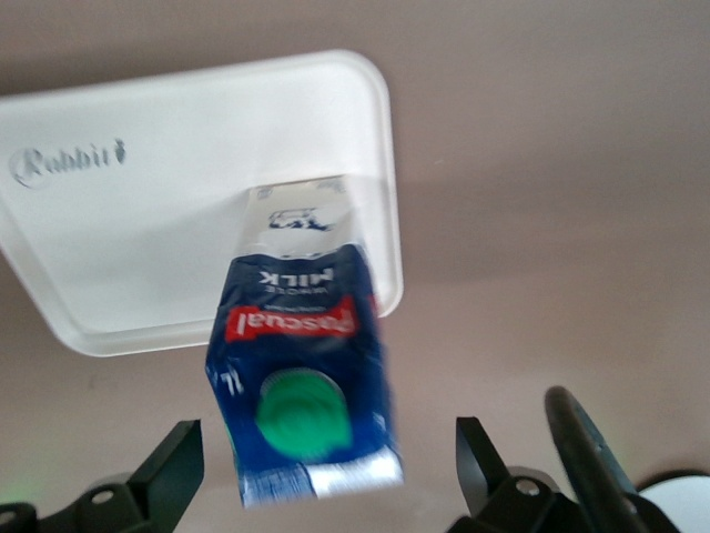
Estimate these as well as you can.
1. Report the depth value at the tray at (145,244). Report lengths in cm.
35.0 centimetres
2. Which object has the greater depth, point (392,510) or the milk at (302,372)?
point (392,510)
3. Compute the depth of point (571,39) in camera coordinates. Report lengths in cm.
29.1 centimetres
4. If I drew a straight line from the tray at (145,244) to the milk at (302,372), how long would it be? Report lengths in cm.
24.9 centimetres
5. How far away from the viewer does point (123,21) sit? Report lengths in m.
0.272 metres
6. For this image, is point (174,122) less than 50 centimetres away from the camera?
yes
